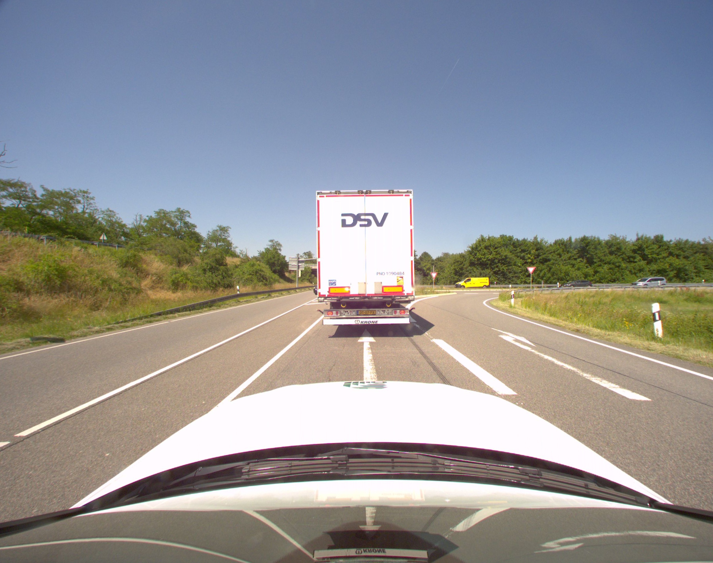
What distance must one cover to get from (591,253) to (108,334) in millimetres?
69395

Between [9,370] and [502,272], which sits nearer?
[9,370]

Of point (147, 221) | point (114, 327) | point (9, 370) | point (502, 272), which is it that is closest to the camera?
point (9, 370)

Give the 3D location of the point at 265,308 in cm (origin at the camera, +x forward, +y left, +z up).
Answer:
(1628, 584, -169)

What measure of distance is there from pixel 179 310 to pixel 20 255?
9880mm

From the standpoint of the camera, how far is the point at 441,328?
27.5 feet

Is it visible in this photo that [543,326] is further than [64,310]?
No

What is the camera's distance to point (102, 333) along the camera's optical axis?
8.47 m

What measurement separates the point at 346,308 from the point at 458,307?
29.5ft

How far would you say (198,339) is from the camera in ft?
24.3

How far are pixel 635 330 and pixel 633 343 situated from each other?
343cm

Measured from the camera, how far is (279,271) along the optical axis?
240 feet

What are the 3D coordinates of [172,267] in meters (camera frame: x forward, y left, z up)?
(26.97, 19.07, 1.27)

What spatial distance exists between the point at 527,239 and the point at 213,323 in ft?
193

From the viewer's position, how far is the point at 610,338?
7.13 meters

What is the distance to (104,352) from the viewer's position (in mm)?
6148

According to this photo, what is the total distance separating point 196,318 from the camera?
1198 centimetres

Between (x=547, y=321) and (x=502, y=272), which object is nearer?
(x=547, y=321)

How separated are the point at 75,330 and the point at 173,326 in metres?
2.47

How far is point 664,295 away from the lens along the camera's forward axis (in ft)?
104

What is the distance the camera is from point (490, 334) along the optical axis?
7.43m

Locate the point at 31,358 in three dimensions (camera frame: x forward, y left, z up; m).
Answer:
(5.72, 7.07, -1.67)

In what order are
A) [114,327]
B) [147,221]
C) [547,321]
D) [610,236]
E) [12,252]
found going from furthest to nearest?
[610,236], [147,221], [12,252], [547,321], [114,327]
